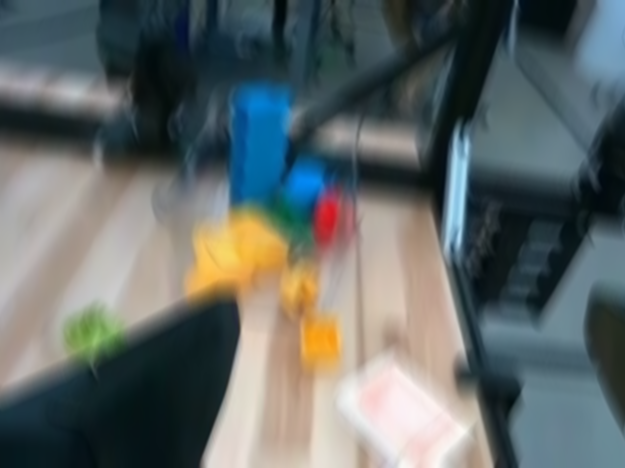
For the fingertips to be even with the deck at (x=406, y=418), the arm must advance 225 mm.
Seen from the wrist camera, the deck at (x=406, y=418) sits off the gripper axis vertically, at 216 mm down.
